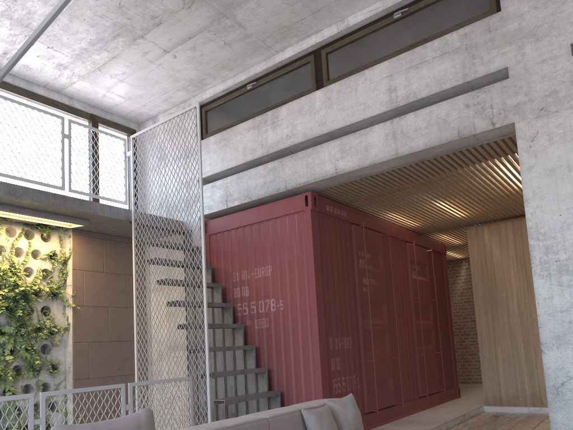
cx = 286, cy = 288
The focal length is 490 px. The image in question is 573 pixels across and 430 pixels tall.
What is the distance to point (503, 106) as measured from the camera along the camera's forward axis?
185 inches

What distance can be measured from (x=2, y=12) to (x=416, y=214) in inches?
238

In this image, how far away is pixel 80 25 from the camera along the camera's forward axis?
5.71m

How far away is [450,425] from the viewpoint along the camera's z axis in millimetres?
6986

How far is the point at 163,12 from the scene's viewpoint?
18.3ft

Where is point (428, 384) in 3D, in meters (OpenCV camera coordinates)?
(2.45, 1.65, 8.45)

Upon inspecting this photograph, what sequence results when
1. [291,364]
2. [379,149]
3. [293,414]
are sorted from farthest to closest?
[291,364] → [379,149] → [293,414]

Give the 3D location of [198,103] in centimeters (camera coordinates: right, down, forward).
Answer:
(-105, -222, 587)

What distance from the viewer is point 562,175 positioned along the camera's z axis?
436 centimetres

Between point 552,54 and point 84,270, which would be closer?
point 552,54

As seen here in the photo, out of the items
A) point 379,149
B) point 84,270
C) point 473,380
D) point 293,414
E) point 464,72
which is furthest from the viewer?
point 473,380

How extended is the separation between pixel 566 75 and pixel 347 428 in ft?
12.0

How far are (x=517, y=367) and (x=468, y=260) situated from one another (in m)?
5.02

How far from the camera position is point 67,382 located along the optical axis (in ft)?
21.9

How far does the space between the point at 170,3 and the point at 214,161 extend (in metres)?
2.12

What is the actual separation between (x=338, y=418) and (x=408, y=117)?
3.30 metres

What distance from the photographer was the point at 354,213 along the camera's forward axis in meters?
7.04

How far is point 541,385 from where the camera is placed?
7848 millimetres

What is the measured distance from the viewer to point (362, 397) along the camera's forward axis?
6.66m

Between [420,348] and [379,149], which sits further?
[420,348]

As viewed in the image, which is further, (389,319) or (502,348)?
(502,348)

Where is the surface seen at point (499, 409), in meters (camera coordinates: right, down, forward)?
(3.54, 1.99, 8.15)

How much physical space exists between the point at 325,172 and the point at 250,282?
1.80m
